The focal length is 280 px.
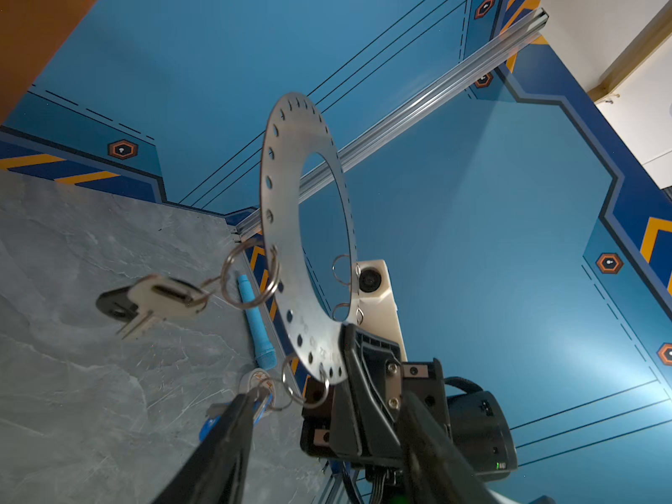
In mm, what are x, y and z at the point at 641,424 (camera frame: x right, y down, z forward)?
(631, 333, 617)

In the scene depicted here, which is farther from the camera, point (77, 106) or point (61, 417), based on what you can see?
point (77, 106)

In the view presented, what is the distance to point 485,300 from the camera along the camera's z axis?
27.92 inches

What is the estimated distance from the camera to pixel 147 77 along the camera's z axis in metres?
0.385

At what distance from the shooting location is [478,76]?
72.3cm

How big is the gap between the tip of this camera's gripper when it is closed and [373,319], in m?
0.157

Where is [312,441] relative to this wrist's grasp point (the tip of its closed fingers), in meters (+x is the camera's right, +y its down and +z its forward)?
(-0.013, 0.079, 0.111)

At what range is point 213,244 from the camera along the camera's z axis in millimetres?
733

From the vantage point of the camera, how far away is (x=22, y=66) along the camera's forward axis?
0.995 feet

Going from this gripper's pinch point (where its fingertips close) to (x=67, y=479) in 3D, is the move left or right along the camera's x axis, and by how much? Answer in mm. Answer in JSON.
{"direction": "left", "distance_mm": 302}

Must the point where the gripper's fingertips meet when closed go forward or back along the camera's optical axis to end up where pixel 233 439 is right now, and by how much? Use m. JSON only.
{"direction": "back", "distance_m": 0.019}

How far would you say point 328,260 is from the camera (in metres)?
0.856

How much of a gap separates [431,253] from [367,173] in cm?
27.2

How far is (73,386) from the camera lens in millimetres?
356

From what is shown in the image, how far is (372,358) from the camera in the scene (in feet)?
0.637

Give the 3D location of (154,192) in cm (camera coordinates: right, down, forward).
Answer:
(-39.0, -12.0, 59.0)

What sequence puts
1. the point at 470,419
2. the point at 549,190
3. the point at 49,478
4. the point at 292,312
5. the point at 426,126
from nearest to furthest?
the point at 292,312 < the point at 470,419 < the point at 49,478 < the point at 549,190 < the point at 426,126

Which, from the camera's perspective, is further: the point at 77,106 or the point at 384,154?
the point at 384,154

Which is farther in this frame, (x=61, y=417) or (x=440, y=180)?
(x=440, y=180)

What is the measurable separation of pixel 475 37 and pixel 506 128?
21.0 centimetres

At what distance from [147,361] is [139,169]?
1.067 feet

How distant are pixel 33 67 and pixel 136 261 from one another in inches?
11.75

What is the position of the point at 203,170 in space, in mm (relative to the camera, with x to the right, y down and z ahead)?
(-292, -169, 609)

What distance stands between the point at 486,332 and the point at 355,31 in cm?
67.2

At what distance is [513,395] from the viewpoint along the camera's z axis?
684mm

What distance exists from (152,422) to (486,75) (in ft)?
3.229

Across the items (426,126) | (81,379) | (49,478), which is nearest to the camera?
(49,478)
